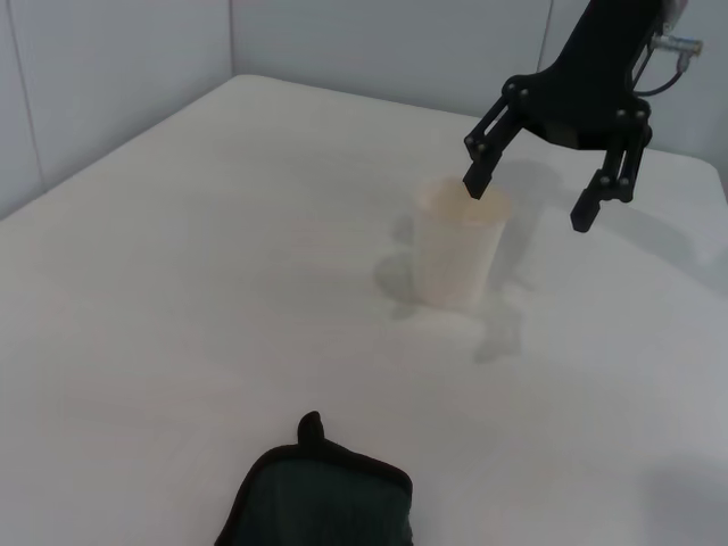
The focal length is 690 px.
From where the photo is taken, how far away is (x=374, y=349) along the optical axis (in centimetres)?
46.9

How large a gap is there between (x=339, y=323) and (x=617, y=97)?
22.9cm

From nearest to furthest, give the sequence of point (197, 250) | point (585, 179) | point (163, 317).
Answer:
point (163, 317)
point (197, 250)
point (585, 179)

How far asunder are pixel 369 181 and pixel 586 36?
0.30m

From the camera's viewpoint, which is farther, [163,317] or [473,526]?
[163,317]

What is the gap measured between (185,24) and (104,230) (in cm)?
31.9

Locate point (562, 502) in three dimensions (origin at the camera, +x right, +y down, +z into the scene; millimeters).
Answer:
(111, 122, 378)

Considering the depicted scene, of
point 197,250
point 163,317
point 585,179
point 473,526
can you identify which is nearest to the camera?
point 473,526

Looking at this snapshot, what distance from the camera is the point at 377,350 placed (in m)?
0.47

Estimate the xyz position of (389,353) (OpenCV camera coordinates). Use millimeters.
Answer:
(22, 52, 467)

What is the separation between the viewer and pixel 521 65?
804 millimetres

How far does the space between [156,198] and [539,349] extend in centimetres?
34.9

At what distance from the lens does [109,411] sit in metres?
0.40

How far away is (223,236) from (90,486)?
0.843ft

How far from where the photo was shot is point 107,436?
0.39 meters

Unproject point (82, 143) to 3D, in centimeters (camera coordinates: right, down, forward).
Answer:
(-25.2, -12.2, 64.3)

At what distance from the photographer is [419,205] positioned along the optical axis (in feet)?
1.60

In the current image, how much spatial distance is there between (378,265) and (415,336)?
0.09 metres

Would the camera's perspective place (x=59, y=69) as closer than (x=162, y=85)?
Yes

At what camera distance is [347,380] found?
44.1cm

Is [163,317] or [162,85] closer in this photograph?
[163,317]

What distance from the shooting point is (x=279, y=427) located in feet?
1.32

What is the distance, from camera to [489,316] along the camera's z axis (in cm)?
51.3
